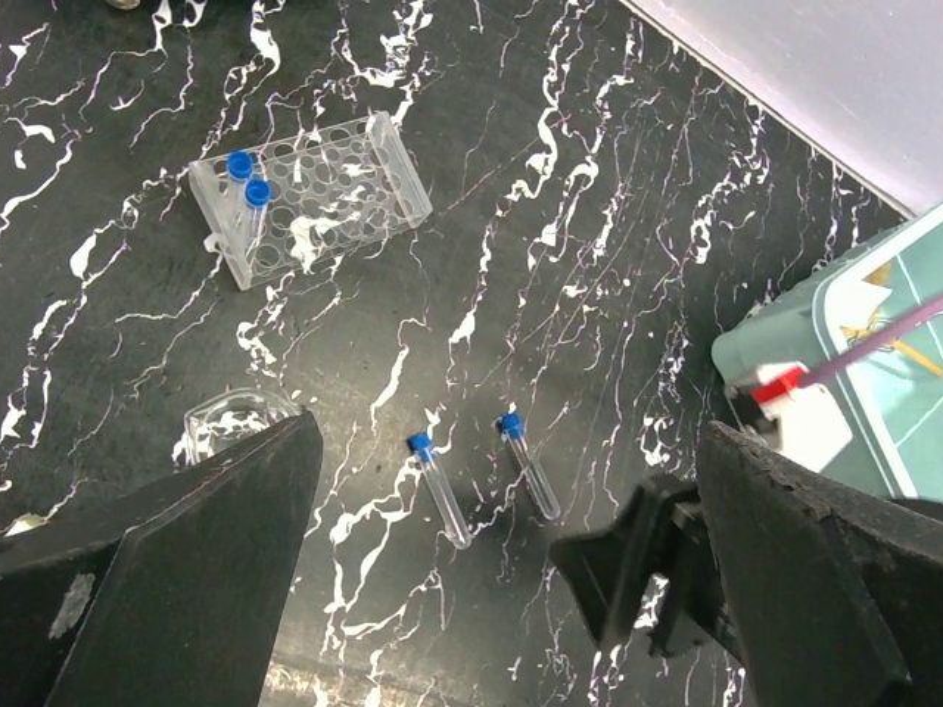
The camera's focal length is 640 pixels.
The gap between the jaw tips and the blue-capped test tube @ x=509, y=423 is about 32cm.
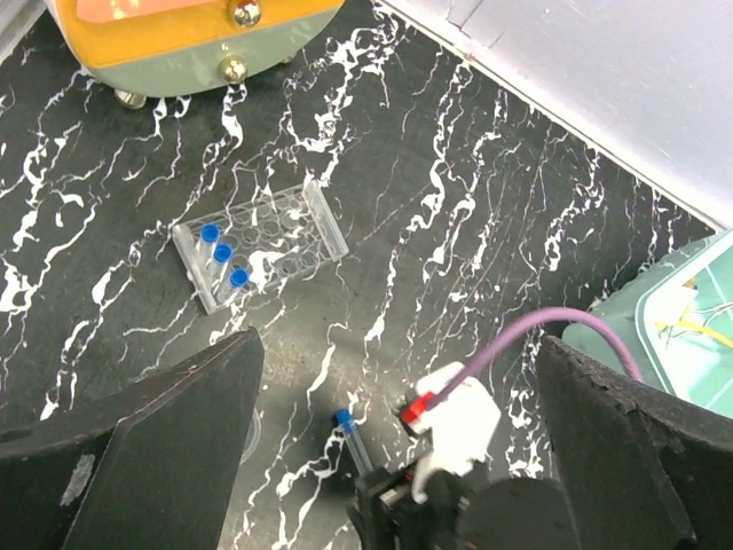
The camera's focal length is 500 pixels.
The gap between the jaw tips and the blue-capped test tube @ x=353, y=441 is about 34cm.
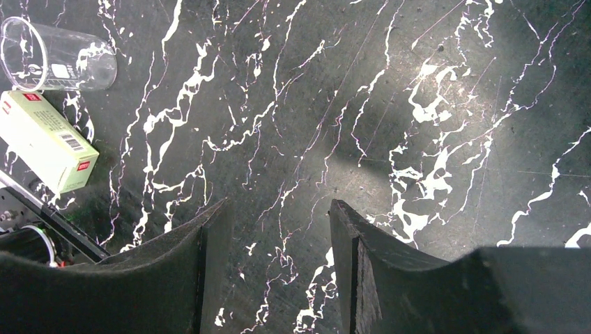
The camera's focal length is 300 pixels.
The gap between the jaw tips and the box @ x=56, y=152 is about 30cm.
